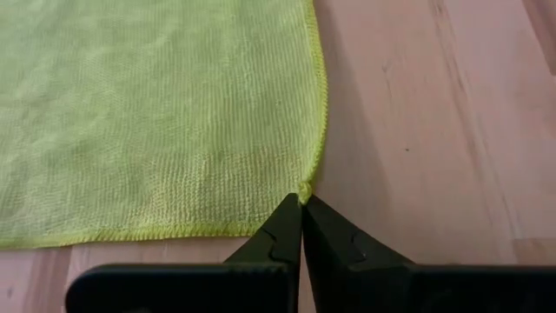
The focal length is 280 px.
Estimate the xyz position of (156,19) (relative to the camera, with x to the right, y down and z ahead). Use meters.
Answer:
(-0.072, -0.082, 0.163)

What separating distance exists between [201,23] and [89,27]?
0.225 ft

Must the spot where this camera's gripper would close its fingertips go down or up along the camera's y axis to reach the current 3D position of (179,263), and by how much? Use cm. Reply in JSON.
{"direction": "down", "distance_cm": 2.6}

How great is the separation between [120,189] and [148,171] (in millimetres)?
15

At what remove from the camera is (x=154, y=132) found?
0.141 meters

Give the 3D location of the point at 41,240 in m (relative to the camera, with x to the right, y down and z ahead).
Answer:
(-0.109, 0.037, 0.127)

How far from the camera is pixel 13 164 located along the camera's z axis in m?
0.140

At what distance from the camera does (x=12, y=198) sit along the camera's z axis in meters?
0.134

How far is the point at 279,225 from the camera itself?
75mm

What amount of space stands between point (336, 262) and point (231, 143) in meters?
0.086

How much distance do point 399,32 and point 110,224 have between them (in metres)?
0.173

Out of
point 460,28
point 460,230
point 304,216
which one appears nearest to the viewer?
point 304,216

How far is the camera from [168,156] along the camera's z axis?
0.446 feet

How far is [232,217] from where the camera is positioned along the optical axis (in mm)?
125

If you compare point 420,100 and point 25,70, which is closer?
point 420,100

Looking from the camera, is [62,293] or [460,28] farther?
[460,28]

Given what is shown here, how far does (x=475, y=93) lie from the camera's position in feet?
0.445

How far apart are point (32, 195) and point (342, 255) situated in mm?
153

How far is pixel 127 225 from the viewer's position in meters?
0.127

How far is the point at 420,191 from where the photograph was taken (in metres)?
0.123

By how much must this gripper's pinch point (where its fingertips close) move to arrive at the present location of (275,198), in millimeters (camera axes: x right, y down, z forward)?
(-12, -2, 16)

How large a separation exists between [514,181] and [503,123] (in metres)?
0.028

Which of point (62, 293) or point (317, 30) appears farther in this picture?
point (317, 30)

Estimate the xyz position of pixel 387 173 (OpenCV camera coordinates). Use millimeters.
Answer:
(48, 6, 127)

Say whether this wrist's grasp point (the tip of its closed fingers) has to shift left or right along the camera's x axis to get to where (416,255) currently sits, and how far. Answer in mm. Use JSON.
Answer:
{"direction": "right", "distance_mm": 46}

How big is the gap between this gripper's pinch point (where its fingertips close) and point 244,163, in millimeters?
39

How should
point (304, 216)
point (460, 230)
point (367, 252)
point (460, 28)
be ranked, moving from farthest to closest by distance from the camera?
point (460, 28)
point (460, 230)
point (304, 216)
point (367, 252)
